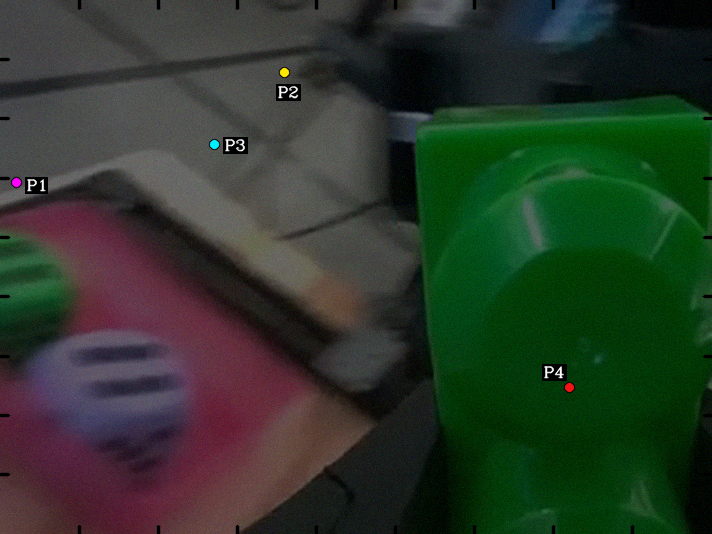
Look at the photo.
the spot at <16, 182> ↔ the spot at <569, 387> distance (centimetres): 250
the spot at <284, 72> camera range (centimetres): 398
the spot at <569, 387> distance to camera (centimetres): 7
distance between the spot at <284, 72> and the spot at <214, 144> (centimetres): 105
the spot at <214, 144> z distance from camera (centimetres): 310
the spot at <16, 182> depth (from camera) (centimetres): 235
